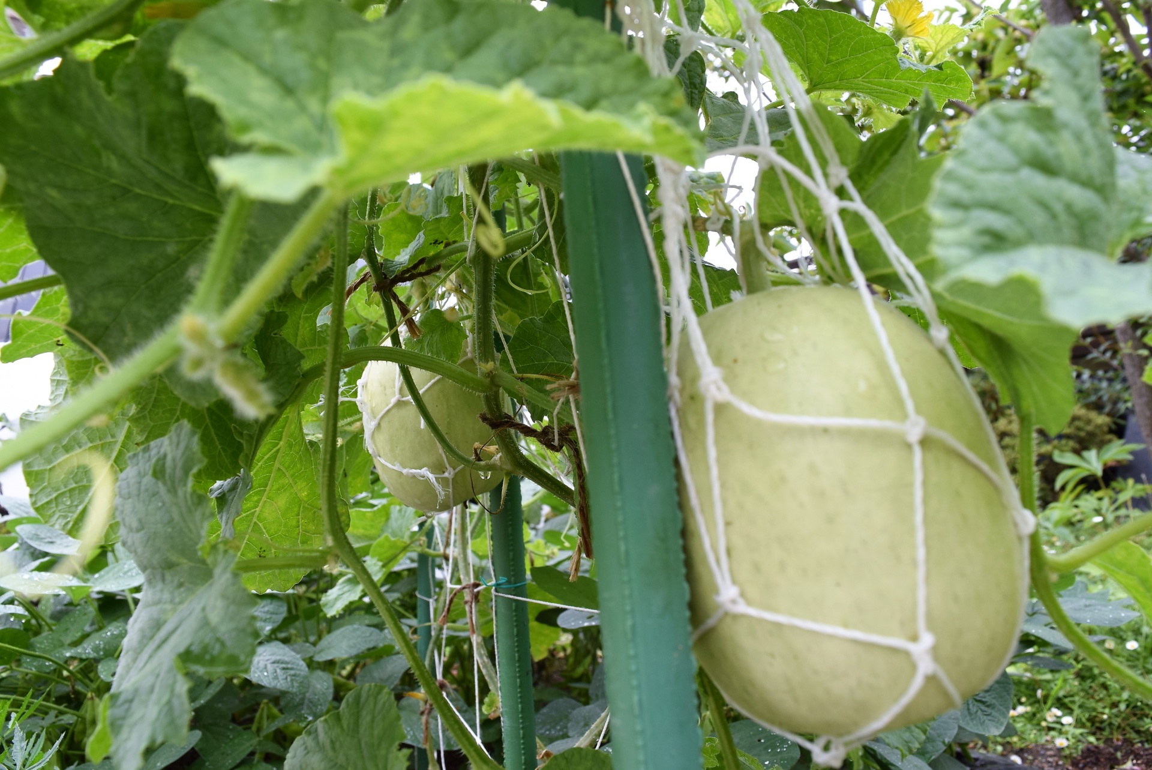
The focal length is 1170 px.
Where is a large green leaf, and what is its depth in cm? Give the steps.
Position in the image: (861, 60)
Opposite edges: (764, 23), (966, 97)
Span in pixels = √((966 - 764)² + (97 - 23)²) = 215 px
Real span ≈ 12.3 cm
Distance = focal length × real span / span in pixels = 1170 × 12.3 / 215 = 66.9 cm
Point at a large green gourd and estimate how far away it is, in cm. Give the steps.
Position in the image: (845, 515)
Opposite edges: (789, 290), (893, 726)
Span in pixels = √((893 - 789)² + (726 - 290)²) = 448 px
Real span ≈ 16.9 cm
Distance = focal length × real span / span in pixels = 1170 × 16.9 / 448 = 44.1 cm
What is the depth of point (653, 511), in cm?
45.7
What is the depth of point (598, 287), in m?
0.47
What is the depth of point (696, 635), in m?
0.47
